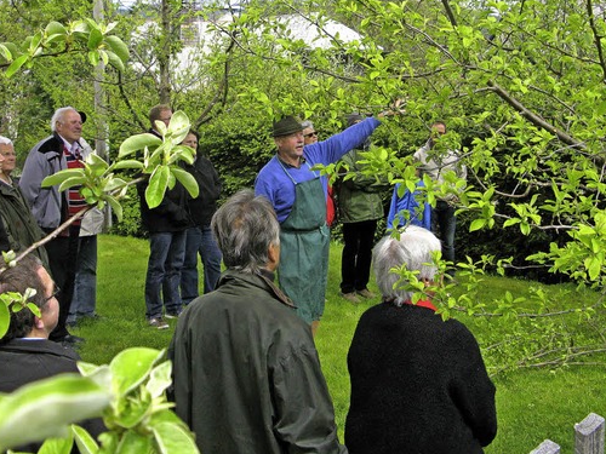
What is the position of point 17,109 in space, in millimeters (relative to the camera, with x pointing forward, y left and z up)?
(16938, 6147, 2535)

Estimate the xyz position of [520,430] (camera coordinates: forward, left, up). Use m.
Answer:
(5.02, -1.42, -1.33)

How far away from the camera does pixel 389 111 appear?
3988 millimetres

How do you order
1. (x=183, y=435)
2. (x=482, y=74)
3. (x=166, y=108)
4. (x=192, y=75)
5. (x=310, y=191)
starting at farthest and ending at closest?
(x=192, y=75) > (x=166, y=108) > (x=310, y=191) > (x=482, y=74) > (x=183, y=435)

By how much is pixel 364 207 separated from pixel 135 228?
678 centimetres

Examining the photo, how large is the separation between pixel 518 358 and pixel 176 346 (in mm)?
3697

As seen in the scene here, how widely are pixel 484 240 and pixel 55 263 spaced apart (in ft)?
21.1

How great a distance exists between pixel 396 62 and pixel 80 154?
3262 millimetres

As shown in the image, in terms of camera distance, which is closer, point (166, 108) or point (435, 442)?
point (435, 442)

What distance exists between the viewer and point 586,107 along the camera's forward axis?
329 cm

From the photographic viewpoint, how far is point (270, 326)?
2.72 meters

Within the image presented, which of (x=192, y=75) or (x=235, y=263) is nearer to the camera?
(x=235, y=263)

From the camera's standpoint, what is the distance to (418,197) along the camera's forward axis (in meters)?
3.26

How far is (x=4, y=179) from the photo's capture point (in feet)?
18.4

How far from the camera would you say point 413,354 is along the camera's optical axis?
111 inches

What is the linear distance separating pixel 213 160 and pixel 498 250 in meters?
5.99

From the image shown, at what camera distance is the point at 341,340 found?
273 inches

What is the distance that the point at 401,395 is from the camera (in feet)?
9.30

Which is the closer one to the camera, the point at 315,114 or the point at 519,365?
the point at 315,114

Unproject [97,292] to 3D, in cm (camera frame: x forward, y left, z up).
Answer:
(916, 240, -77)

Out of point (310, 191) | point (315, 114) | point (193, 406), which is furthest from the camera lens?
point (310, 191)

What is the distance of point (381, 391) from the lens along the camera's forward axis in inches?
114

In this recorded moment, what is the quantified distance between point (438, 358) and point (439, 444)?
12.2 inches
